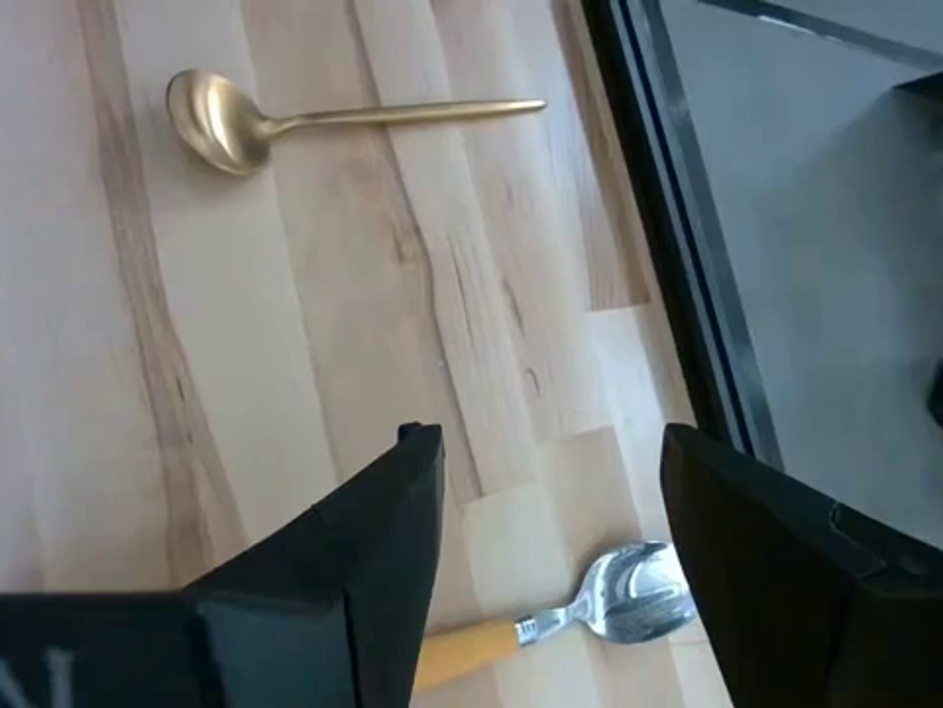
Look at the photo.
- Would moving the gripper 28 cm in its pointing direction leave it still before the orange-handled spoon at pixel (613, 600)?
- no
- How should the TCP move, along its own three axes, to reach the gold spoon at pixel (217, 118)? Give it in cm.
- left: 11.3 cm, up: 5.3 cm, forward: 14.3 cm
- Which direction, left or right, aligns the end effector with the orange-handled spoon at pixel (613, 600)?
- right
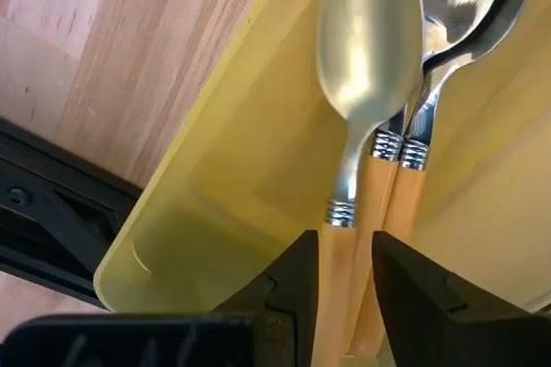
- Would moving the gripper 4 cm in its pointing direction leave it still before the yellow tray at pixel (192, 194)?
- yes
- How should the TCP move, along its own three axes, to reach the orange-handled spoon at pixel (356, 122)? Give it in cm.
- right: 0.3 cm, up: 3.8 cm, forward: 1.3 cm
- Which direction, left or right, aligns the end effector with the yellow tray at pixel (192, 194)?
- left
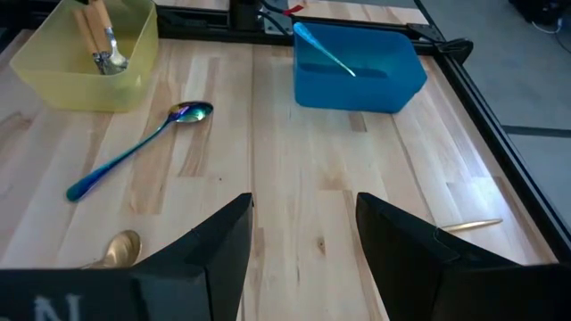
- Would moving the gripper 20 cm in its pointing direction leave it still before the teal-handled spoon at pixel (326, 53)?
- yes
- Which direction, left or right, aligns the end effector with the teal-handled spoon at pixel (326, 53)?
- right
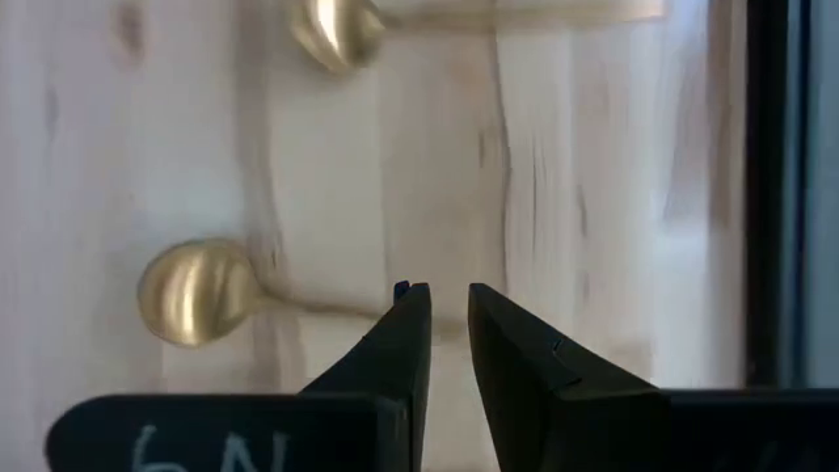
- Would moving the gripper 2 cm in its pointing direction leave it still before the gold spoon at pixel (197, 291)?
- yes
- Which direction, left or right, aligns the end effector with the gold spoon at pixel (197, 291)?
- left
